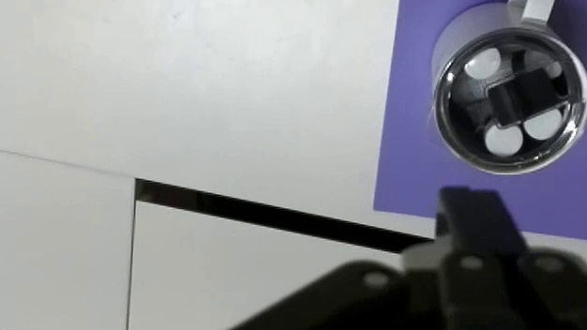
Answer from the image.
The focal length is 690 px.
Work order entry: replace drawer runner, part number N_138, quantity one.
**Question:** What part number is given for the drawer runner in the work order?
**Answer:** The part number given is N_138.

**Question:** Need depth of the spot located at [525, 96] from the camera. Reply in plain English.
**Answer:** Roughly 0.372 metres from the viewpoint.

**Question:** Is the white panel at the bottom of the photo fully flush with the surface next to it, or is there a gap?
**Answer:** There is a dark gap along its top edge.

**Question:** Tell me how far it is between the point at [21, 247] and the spot located at [525, 96]. Reply in plain English.
**Answer:** Roughly 0.430 metres.

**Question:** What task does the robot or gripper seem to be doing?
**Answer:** Opening or closing a drawer

**Question:** So how far is the point at [502, 312] from the point at [567, 273]? Reply in plain English.
**Answer:** That's roughly 0.027 metres.

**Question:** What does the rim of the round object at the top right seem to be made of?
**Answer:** It seems to be made of shiny metal or clear plastic.

